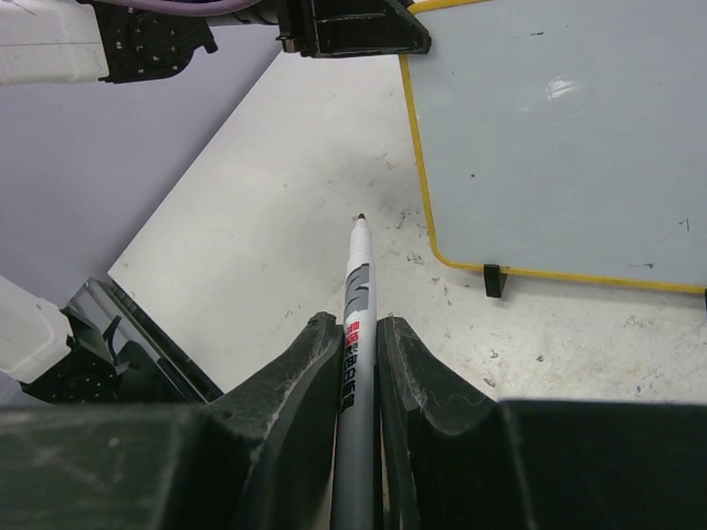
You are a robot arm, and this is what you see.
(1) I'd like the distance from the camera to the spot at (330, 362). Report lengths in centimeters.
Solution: Around 10.3 cm.
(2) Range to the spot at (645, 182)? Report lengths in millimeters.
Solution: That's 300 mm.
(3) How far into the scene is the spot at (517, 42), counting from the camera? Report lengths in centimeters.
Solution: 30.2 cm.
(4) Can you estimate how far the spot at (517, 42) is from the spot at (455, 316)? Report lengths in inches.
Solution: Around 9.0 in, point to point.
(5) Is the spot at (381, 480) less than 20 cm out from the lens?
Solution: yes
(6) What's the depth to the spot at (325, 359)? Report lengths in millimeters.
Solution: About 101 mm.
